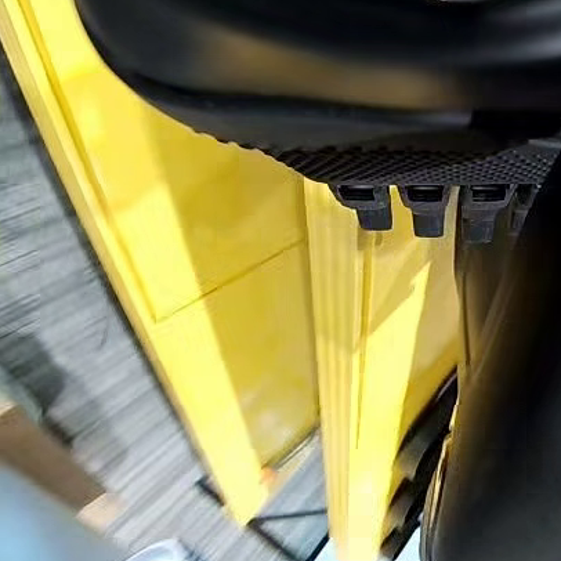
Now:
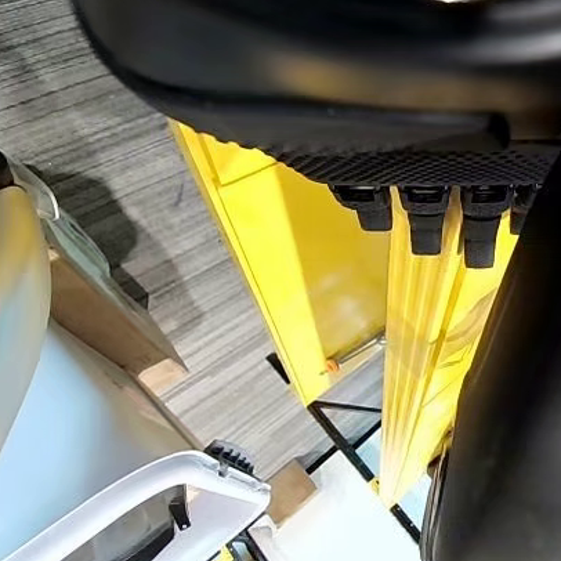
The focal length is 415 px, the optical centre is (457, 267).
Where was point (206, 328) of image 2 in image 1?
[132, 462]
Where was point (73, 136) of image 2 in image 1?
[11, 300]
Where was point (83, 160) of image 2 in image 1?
[18, 320]
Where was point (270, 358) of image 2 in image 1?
[200, 483]
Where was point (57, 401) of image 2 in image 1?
[38, 531]
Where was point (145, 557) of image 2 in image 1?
out of view
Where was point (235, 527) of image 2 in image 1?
out of view
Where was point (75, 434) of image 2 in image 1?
[60, 554]
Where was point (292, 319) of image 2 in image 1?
[224, 432]
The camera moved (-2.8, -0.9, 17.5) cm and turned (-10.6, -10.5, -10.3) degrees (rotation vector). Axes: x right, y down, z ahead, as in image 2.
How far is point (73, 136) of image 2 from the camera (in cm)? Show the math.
In image 1: (11, 300)
Lens distortion: too large to triangulate
Estimated depth: about 58.6 cm
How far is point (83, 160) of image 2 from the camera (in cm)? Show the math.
In image 1: (18, 320)
Lens distortion: too large to triangulate
Estimated depth: about 61.6 cm
